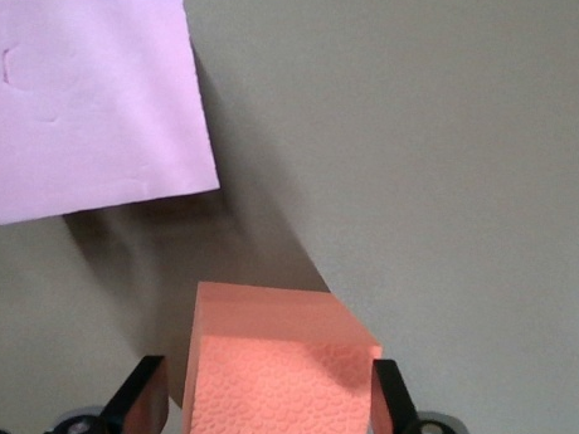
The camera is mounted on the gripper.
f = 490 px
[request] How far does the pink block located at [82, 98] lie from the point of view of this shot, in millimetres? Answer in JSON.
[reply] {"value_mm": 134}
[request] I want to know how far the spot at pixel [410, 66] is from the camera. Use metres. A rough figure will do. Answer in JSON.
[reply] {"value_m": 0.21}
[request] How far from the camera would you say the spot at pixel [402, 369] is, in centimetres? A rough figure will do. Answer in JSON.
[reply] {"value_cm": 23}
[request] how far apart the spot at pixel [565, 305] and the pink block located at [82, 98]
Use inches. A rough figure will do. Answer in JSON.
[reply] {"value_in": 10}
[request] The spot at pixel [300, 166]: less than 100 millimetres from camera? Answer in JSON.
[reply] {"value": false}
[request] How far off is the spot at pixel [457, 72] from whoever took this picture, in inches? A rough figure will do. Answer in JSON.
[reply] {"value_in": 9}
